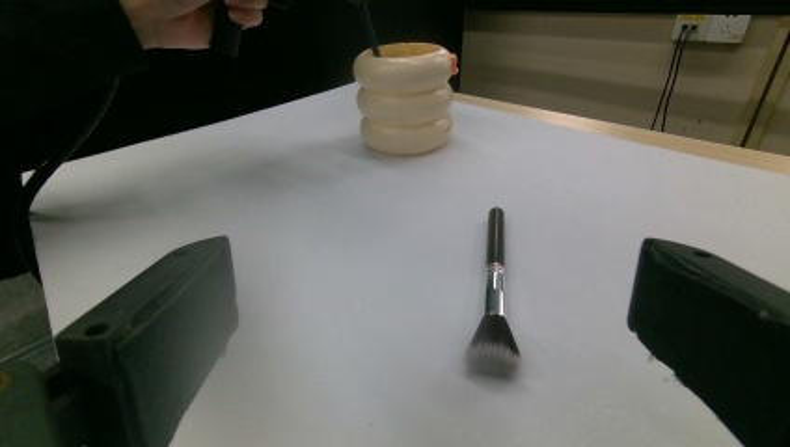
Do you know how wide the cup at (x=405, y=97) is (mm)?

98 mm

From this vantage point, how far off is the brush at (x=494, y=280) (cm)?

24.1 cm

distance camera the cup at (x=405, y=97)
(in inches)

15.5 in

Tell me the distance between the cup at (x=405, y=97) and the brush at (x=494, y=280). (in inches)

8.8 in

